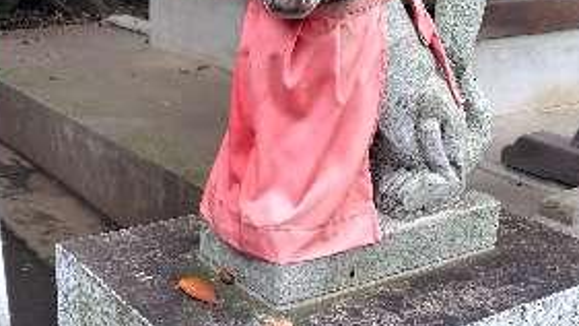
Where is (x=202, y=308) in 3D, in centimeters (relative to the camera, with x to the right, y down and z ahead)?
(-19, 31, 198)

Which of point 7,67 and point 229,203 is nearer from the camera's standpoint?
point 229,203

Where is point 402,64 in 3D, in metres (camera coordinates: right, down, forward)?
(0.25, -0.22, 2.05)

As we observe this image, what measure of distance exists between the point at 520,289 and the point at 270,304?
0.59 meters

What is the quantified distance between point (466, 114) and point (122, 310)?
952 millimetres

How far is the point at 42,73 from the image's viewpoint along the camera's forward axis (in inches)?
262

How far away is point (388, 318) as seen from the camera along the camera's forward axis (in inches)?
77.1

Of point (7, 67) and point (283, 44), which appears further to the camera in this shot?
point (7, 67)

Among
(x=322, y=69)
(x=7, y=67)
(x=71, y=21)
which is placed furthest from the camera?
(x=71, y=21)

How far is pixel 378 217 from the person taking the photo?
2.08m

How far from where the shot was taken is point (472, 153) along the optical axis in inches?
87.2

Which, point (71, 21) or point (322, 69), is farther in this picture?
point (71, 21)

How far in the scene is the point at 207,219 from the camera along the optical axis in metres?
2.15

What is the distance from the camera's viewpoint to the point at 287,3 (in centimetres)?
180

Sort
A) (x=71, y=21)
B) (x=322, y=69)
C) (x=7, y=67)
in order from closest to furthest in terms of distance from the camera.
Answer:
1. (x=322, y=69)
2. (x=7, y=67)
3. (x=71, y=21)

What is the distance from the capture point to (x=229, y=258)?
2.09 m

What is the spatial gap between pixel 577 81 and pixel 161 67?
9.71ft

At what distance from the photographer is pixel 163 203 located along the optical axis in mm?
4660

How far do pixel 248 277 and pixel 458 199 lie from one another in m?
0.57

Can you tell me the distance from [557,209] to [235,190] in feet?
7.25

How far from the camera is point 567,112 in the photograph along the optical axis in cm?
581

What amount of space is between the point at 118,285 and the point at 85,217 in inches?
142

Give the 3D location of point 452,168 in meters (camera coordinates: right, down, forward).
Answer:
(0.38, 0.01, 2.14)
